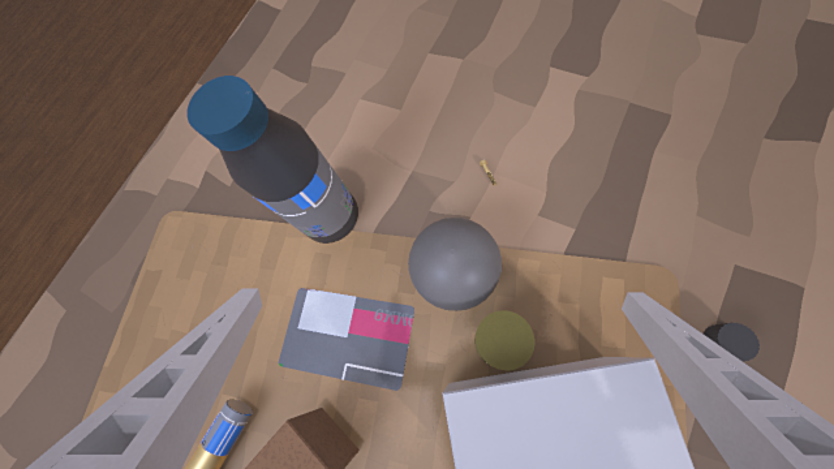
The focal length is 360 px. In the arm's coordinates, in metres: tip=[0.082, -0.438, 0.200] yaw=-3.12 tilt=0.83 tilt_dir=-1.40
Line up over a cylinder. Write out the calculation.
Cylinder: at (504, 340)
Spot straight below the gripper: (458, 331)
Gap right in the picture ≈ 0.025 m
Gap up in the picture ≈ -0.008 m
Picture right, in the arm's axes = (cos(yaw), sin(yaw)) = (cos(-3.12), sin(-3.12)) = (-1.000, -0.022)
Picture up, in the arm's axes = (-sin(yaw), cos(yaw)) = (0.022, -1.000)
Move = gap right × picture right + gap up × picture up = 0.025 × (-1.000, -0.022) + (-0.008) × (0.022, -1.000) = (-0.025, 0.007) m
Goal = tip + move = (0.082, -0.438) + (-0.025, 0.007) = (0.057, -0.431) m
Length of the move = √((-0.025)² + 0.007²) = 0.026 m
Lined up before moving (within 0.02 m)? 0.026 ≥ 0.02, so no
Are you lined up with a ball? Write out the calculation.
Ball: at (455, 263)
Spot straight below the gripper: (458, 331)
Gap right in the picture ≈ 0.001 m
Gap up in the picture ≈ 0.031 m
Picture right, in the arm's axes = (cos(yaw), sin(yaw)) = (cos(-3.12), sin(-3.12)) = (-1.000, -0.022)
Picture up, in the arm's axes = (-sin(yaw), cos(yaw)) = (0.022, -1.000)
Move = gap right × picture right + gap up × picture up = 0.001 × (-1.000, -0.022) + 0.031 × (0.022, -1.000) = (0.000, -0.031) m
Goal = tip + move = (0.082, -0.438) + (0.000, -0.031) = (0.082, -0.469) m
Length of the move = √(0.000² + (-0.031)²) = 0.031 m
Lined up (within 0.02 m)? 0.031 ≥ 0.02, so no
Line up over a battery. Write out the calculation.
Battery: at (220, 435)
Spot straight below the gripper: (458, 331)
Gap right in the picture ≈ -0.144 m
Gap up in the picture ≈ -0.063 m
Picture right, in the arm's axes = (cos(yaw), sin(yaw)) = (cos(-3.12), sin(-3.12)) = (-1.000, -0.022)
Picture up, in the arm's axes = (-sin(yaw), cos(yaw)) = (0.022, -1.000)
Move = gap right × picture right + gap up × picture up = -0.144 × (-1.000, -0.022) + (-0.063) × (0.022, -1.000) = (0.143, 0.066) m
Goal = tip + move = (0.082, -0.438) + (0.143, 0.066) = (0.225, -0.372) m
Length of the move = √(0.143² + 0.066²) = 0.157 m
Lined up before moving (within 0.02 m)? 0.157 ≥ 0.02, so no
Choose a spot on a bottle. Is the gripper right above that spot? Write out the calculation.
Bottle: at (273, 159)
Spot straight below the gripper: (458, 331)
Gap right in the picture ≈ -0.083 m
Gap up in the picture ≈ 0.073 m
Picture right, in the arm's axes = (cos(yaw), sin(yaw)) = (cos(-3.12), sin(-3.12)) = (-1.000, -0.022)
Picture up, in the arm's axes = (-sin(yaw), cos(yaw)) = (0.022, -1.000)
Move = gap right × picture right + gap up × picture up = -0.083 × (-1.000, -0.022) + 0.073 × (0.022, -1.000) = (0.085, -0.071) m
Goal = tip + move = (0.082, -0.438) + (0.085, -0.071) = (0.167, -0.509) m
Length of the move = √(0.085² + (-0.071)²) = 0.111 m
Lined up (within 0.02 m)? 0.111 ≥ 0.02, so no
